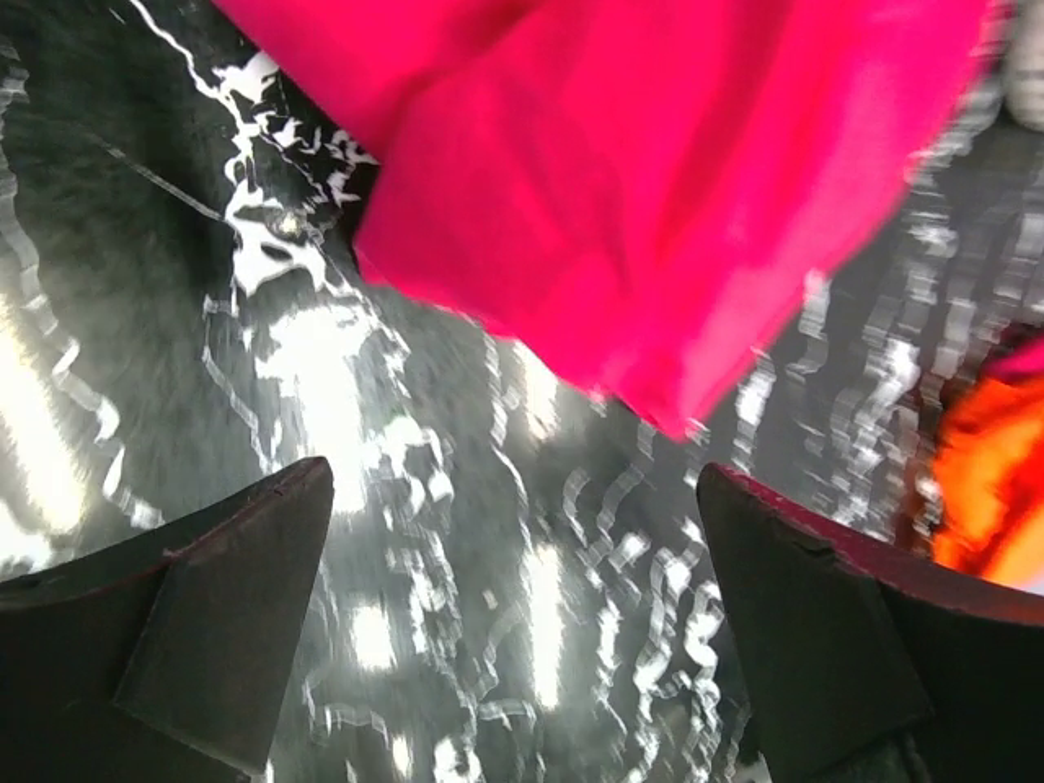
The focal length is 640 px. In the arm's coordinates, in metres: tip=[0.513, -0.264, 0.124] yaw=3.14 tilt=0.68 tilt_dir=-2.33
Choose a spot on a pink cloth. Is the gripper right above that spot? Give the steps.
Pink cloth: at (617, 183)
Spot straight below the gripper: (384, 357)
Gap right in the picture ≈ 0.043 m
Gap up in the picture ≈ 0.063 m
Picture right, in the arm's axes = (cos(yaw), sin(yaw)) = (cos(3.14), sin(3.14)) = (-1.000, 0.002)
Picture up, in the arm's axes = (-sin(yaw), cos(yaw)) = (-0.002, -1.000)
Move = gap right × picture right + gap up × picture up = 0.043 × (-1.000, 0.002) + 0.063 × (-0.002, -1.000) = (-0.043, -0.063) m
Goal = tip + move = (0.513, -0.264) + (-0.043, -0.063) = (0.470, -0.327) m
Length of the move = √((-0.043)² + (-0.063)²) = 0.076 m
Lined up (within 0.02 m)? 0.076 ≥ 0.02, so no
